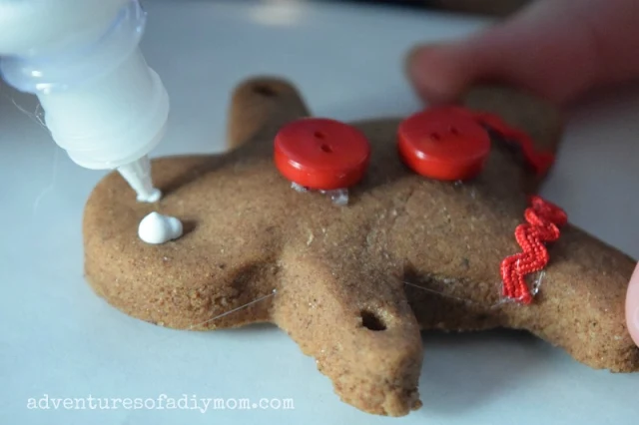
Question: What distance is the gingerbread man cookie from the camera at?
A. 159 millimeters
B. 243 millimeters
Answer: A. 159 millimeters

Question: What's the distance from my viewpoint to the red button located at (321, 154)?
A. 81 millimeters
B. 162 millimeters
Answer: B. 162 millimeters

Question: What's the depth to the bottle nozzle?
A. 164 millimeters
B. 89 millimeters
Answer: A. 164 millimeters

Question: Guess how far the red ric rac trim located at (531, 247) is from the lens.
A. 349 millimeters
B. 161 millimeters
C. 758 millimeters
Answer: B. 161 millimeters

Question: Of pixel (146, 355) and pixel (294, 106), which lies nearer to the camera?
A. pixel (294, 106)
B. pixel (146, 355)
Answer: B. pixel (146, 355)

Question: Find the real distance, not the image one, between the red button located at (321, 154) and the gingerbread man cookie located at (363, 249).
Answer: 16 millimeters

